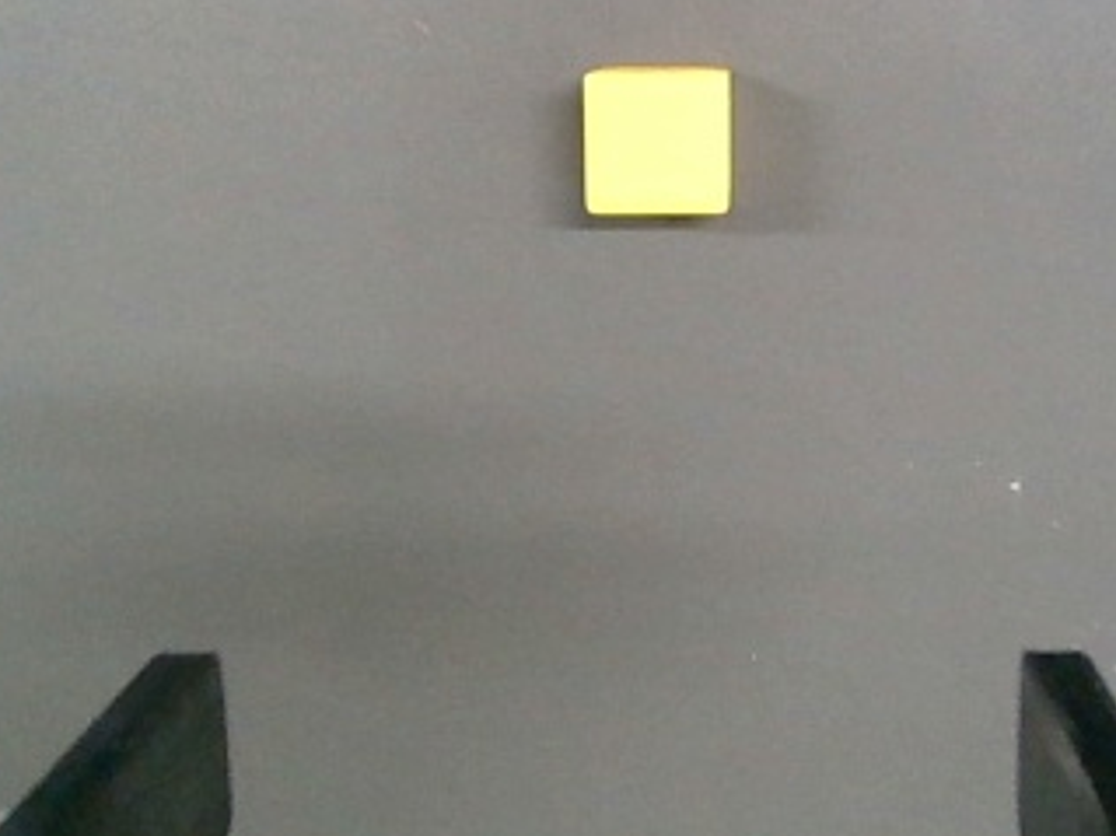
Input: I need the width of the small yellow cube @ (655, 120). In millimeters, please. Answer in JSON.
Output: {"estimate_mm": 49}
